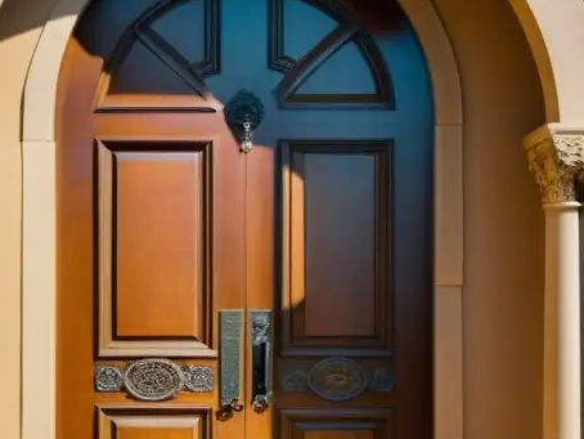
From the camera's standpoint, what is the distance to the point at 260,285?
8440 mm

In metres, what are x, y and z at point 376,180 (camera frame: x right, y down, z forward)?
(0.40, -0.19, 8.48)

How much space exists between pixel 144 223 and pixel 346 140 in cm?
104

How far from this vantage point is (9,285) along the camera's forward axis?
26.8 feet

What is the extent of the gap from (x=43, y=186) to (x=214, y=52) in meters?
1.05

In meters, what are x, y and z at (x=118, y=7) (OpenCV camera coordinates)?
(-0.83, -1.02, 8.43)

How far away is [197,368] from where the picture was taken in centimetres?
840

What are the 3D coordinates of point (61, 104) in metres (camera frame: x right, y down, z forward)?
(-1.10, -0.54, 8.36)

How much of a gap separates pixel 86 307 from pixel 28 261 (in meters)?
0.40

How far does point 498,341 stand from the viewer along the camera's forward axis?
827 centimetres

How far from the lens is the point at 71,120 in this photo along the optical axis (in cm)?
839

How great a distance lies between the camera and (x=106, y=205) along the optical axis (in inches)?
330

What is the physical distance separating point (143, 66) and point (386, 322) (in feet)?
5.55

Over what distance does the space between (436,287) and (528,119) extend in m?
0.90

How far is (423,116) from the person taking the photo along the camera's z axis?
846cm

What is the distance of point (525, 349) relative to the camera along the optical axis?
826 cm

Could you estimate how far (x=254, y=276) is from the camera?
8.44m

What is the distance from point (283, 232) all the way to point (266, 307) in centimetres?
36
